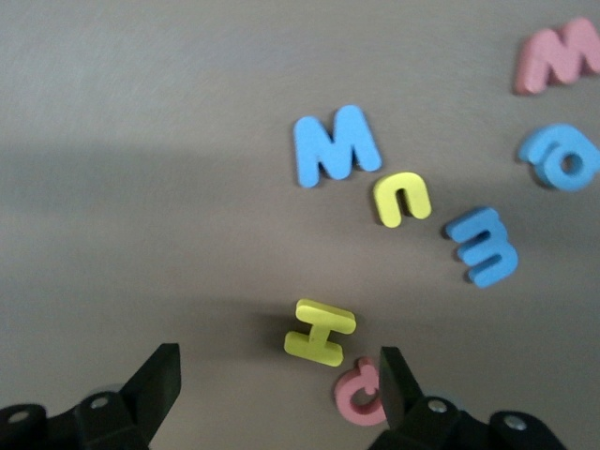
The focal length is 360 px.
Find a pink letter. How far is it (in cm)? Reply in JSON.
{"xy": [555, 56], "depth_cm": 15.6}
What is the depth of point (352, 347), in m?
0.198
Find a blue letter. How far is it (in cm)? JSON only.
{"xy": [317, 149], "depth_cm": 16.6}
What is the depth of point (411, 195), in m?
0.170
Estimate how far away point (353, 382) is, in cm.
19.6
